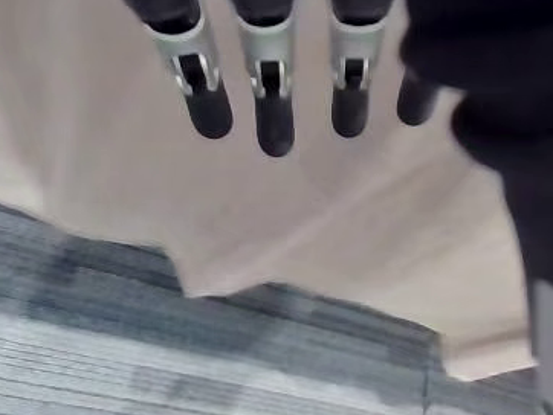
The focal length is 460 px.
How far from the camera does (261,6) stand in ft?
0.292

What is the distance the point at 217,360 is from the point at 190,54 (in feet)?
1.786

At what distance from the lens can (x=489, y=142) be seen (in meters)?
0.062

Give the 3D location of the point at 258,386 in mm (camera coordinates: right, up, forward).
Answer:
(-23, -242, 621)

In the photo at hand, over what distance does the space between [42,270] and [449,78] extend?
0.594 m

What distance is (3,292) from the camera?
544 mm

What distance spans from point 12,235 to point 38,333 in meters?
0.120

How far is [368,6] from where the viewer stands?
10.9 cm

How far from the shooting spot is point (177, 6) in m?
0.094

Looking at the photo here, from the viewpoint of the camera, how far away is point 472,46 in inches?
2.25

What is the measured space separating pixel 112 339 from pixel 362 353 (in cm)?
36.2

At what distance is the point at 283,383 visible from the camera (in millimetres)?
634

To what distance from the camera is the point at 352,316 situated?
0.715 meters

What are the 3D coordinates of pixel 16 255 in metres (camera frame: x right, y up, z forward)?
(-0.305, -0.057, 0.561)

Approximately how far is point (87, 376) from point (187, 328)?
125mm

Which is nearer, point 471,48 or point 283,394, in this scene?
point 471,48

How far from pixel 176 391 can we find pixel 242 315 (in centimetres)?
12.8

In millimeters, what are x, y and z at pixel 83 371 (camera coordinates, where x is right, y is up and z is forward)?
(-223, -191, 547)

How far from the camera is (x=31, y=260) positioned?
566 millimetres
